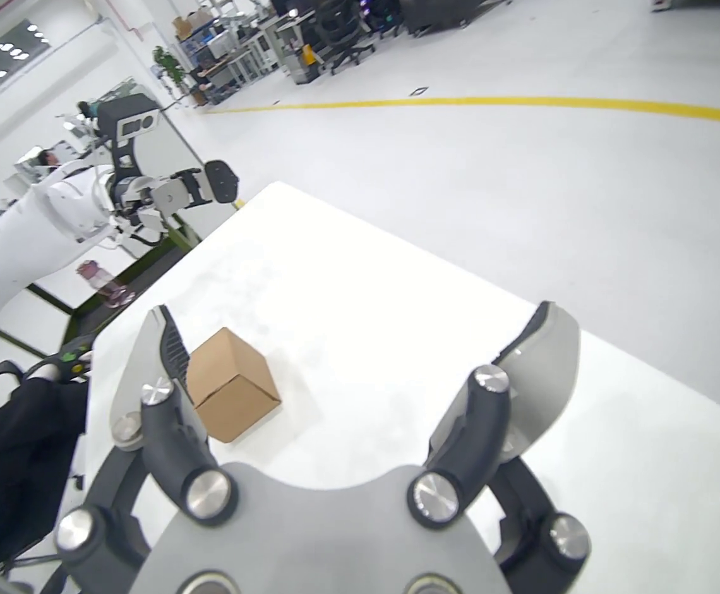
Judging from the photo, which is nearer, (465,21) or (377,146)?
(377,146)

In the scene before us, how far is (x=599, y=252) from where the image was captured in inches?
38.78

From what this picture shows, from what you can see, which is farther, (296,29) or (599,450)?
(296,29)

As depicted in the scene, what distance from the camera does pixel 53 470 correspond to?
0.556 m

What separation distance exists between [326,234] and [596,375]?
0.409m

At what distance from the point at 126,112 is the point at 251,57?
5.063 m

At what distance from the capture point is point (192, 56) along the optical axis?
3.806m

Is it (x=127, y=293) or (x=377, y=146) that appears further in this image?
(x=377, y=146)

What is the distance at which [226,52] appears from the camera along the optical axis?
3825 mm

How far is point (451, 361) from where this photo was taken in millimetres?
311

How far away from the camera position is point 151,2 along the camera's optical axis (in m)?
3.487

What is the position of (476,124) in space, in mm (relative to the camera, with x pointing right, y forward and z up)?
(668, 1699, 995)

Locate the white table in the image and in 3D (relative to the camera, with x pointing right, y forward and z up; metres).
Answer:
(635, 442), at (0.201, 0.220, -0.106)

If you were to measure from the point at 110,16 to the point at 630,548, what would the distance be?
725.6cm

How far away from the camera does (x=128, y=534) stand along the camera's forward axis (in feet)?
0.210

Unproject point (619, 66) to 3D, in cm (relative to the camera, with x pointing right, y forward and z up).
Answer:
(142.3, 152.2, 124.7)

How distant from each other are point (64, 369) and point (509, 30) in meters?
3.408

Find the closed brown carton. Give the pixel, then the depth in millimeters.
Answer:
[232,380], 304 millimeters

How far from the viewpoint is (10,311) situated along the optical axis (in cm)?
233.1
